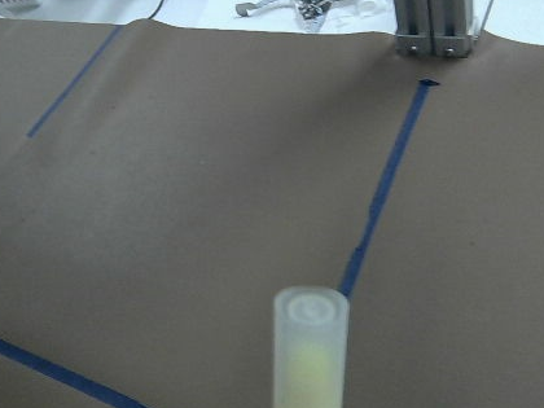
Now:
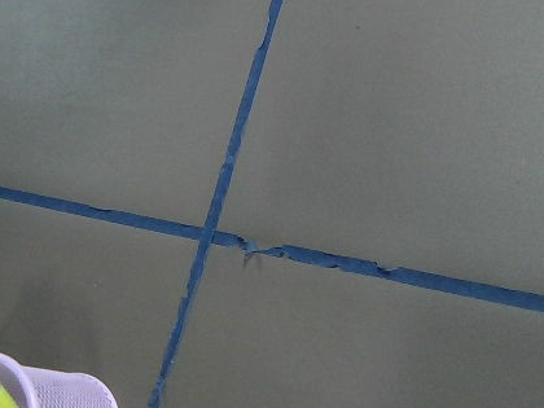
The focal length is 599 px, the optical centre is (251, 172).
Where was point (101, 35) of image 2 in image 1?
[183, 206]
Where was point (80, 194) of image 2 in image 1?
[130, 386]
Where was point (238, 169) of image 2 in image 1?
hidden
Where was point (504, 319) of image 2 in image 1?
out of view
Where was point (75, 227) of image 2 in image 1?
out of view
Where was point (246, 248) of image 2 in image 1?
out of view
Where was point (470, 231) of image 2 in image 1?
out of view
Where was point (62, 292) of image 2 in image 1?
out of view
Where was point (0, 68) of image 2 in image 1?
[71, 223]
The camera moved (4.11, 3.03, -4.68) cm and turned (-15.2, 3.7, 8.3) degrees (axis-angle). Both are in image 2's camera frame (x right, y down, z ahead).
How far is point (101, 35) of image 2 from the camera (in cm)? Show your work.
In image 1: (183, 206)
Lens distortion: small
Without the rotation = (183, 206) rotated by (15.2, -3.7, -8.3) degrees = (136, 58)
Shift in x = 136 - 101 = 35 px
Pixels from centre = 136 - 251 = -115 px
Depth = (focal length * move right - pixels from centre * move ahead) / shift = (599 * 4.11 - (-115) * (-4.68)) / 35 = (2461.89 - 538.2) / 35 = 1923.69 / 35 = 55.0 cm
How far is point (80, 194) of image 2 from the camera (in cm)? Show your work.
In image 1: (130, 386)
Lens distortion: small
Without the rotation = (130, 386) rotated by (15.2, -3.7, -8.3) degrees = (117, 238)
Shift in y = 238 - 194 = 44 px
Pixels from centre = 238 - 172 = 66 px
Depth = (focal length * move down - pixels from centre * move ahead) / shift = (599 * 3.03 - 66 * (-4.68)) / 44 = (1814.97 - (-308.88)) / 44 = 2123.85 / 44 = 48.3 cm
